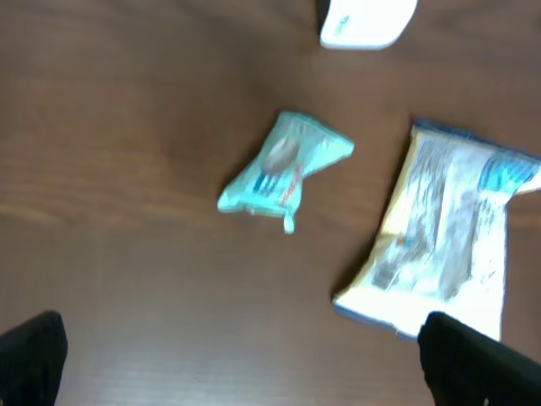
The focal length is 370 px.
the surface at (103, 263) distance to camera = 0.323 m
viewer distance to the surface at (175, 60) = 0.368 m
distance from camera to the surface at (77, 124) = 0.339 m
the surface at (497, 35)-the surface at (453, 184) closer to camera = The surface at (453, 184)
